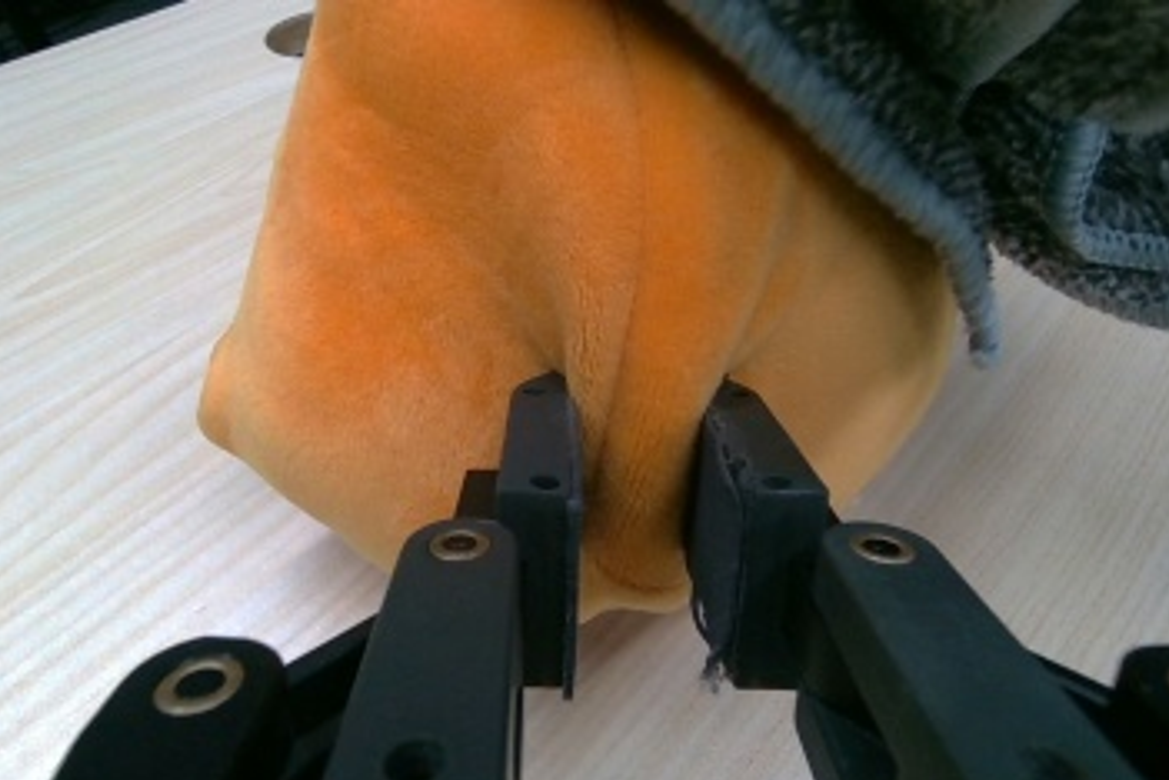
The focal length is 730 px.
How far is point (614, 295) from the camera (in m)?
0.090
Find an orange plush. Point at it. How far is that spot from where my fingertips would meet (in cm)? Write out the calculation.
Where the fingertips would meet: pixel (631, 448), depth ~ 11.4 cm
Orange plush: pixel (557, 208), depth ~ 10.6 cm
Ahead = object depth - fingertip depth = 10.6 - 11.4 = -0.8 cm
Right of the fingertips ~ -1.1 cm
Down from the fingertips ~ -3.6 cm
Distance = sqrt(ahead**2 + right**2 + down**2) = sqrt((-0.8)**2 + (-1.1)**2 + (-3.6)**2) = 3.8 cm
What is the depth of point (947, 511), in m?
0.175
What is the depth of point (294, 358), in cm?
11.3
